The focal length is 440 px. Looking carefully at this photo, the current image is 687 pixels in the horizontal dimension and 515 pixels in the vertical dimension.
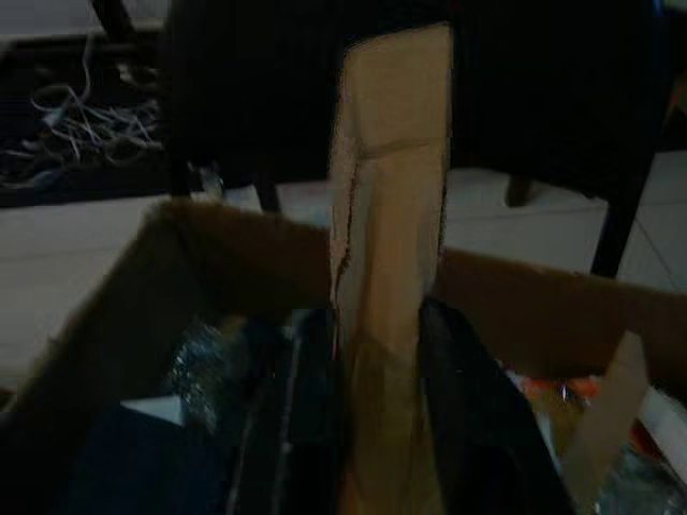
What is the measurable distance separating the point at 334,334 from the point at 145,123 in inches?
59.36

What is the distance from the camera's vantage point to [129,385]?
1.226 feet

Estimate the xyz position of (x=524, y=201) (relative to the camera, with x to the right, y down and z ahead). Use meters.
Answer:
(0.446, -0.135, 1.084)

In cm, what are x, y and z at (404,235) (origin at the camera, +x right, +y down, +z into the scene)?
(1.5, -0.5, 11.0)

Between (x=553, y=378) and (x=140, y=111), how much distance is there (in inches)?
57.39

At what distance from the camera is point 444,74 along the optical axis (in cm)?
12.5

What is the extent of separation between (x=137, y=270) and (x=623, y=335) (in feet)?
1.26

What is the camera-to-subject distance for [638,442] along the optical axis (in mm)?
328

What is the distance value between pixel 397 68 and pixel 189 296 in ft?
1.19

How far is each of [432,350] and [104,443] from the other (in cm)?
29.8

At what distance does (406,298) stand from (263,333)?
28.7cm

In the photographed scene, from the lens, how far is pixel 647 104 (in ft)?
1.11

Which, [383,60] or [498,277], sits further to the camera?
[498,277]

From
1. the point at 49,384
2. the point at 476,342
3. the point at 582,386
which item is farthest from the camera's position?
the point at 582,386

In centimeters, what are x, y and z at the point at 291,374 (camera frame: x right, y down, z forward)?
(-0.8, 2.0, 7.4)

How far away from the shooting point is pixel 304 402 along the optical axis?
0.07 m

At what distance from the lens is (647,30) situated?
317 mm

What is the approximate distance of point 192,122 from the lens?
1.407 feet

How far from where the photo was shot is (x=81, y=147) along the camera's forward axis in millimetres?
1347

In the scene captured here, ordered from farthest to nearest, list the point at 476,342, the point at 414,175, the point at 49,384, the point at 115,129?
the point at 115,129, the point at 49,384, the point at 414,175, the point at 476,342

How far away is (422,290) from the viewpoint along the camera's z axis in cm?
10.3

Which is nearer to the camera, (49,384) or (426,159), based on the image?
(426,159)
